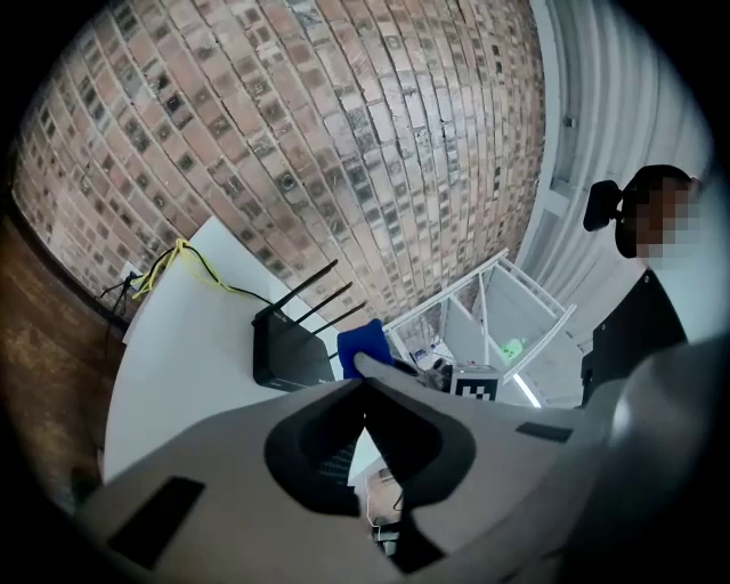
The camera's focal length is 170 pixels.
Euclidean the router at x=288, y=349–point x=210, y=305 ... 17.6 cm
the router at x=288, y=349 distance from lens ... 33.9 cm
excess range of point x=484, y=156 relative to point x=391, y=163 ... 7.8 cm
